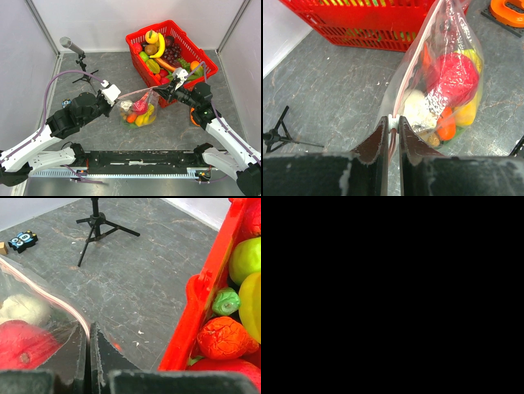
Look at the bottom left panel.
Is the surface at [78, 298] more in the foreground than the surface at [185, 363]?
No.
How far is the surface at [191, 338] from where the picture was taken? Use inches. Digits only.
7.4
Tell which is farther away: the red fruit at [14, 346] or the surface at [215, 368].
surface at [215, 368]
How far off is the surface at [122, 329] from whoever took this picture? Use inches. Digits only.
18.5
Can you tell how much farther the camera is from the surface at [97, 318] than from the surface at [143, 384]? Use inches. Digits only.
17.6
How far apart are the red fruit at [14, 346] and the surface at [97, 318] in real space, point to point? Use inches. Digits only.
11.6
